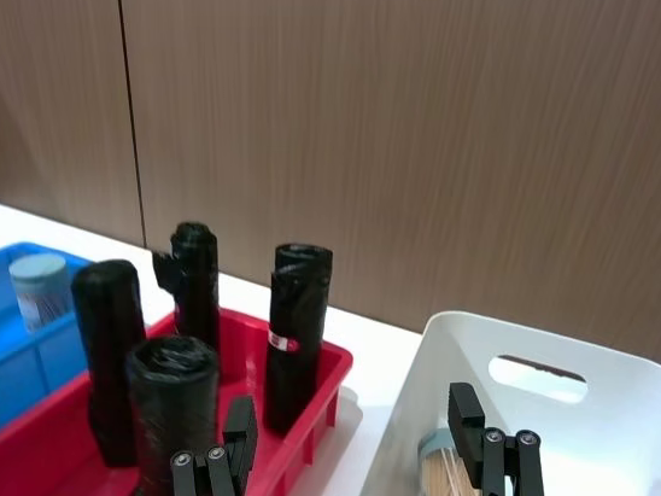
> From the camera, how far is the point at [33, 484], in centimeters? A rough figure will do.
33 centimetres
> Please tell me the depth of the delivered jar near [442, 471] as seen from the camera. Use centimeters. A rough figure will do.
35 centimetres
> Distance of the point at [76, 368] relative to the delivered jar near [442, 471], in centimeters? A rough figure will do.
34 centimetres
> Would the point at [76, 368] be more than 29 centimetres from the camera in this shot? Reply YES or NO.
YES
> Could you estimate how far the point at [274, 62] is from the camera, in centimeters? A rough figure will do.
53 centimetres
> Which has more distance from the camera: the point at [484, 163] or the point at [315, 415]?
the point at [484, 163]
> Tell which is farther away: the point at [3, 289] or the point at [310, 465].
the point at [3, 289]
